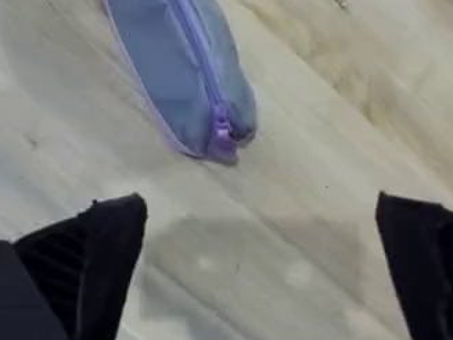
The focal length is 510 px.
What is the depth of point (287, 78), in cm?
46.2
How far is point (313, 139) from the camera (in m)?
0.46
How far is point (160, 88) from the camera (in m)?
0.40
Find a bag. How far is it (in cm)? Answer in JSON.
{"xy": [166, 18], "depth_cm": 35.6}
